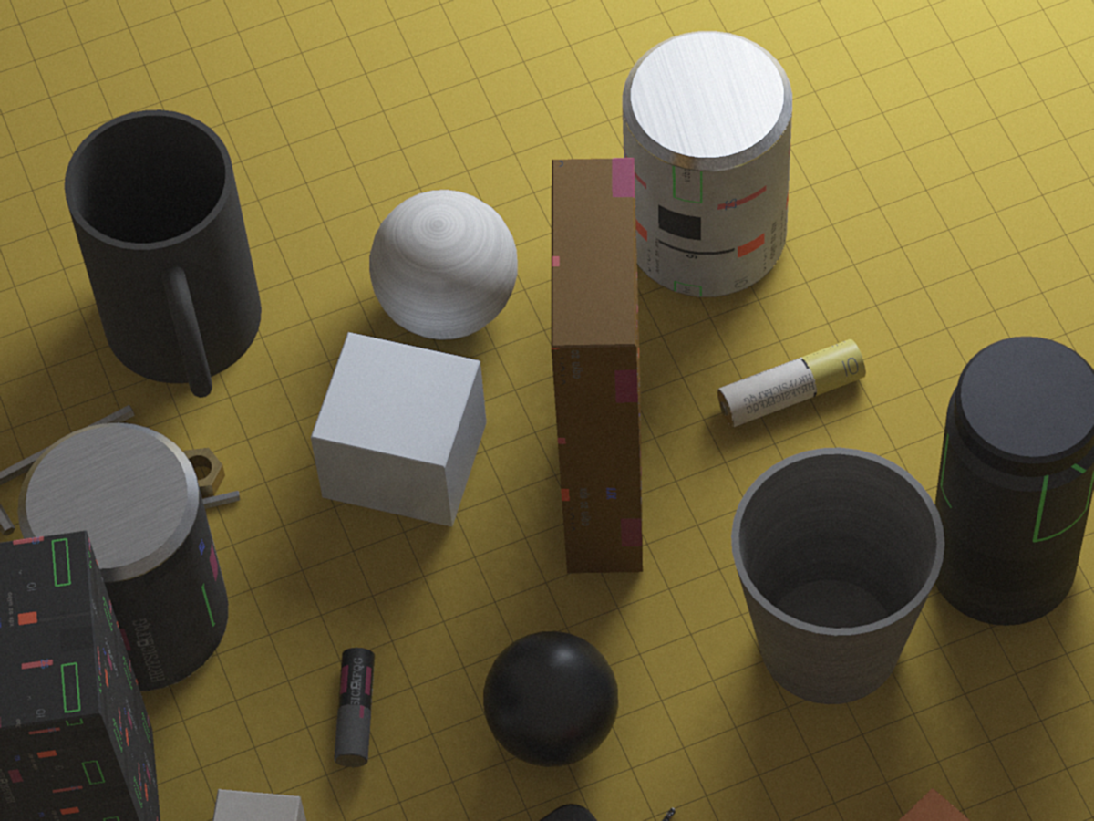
How far does the block at column 399, row 429 lie from the point of view of this shot (m)? Answer: 1.43 meters
How far back from the lens is the box at column 597, row 362 (m)? Answer: 1.30 meters
is the camera less than 3 meters away from the ball at column 551, row 699
True or false? Answer: true
